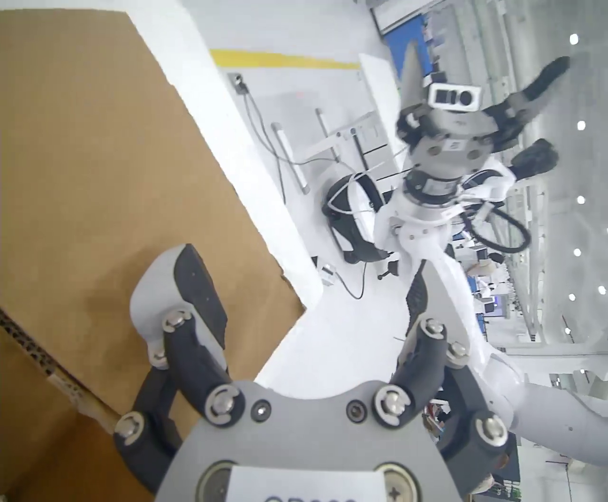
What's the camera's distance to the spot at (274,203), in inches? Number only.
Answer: 17.6
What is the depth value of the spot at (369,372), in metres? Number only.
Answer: 1.979
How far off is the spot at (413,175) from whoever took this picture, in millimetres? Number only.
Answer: 261
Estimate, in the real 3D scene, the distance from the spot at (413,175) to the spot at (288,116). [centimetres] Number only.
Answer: 168.2
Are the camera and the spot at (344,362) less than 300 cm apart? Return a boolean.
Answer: True
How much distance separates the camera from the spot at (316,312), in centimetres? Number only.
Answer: 153.0
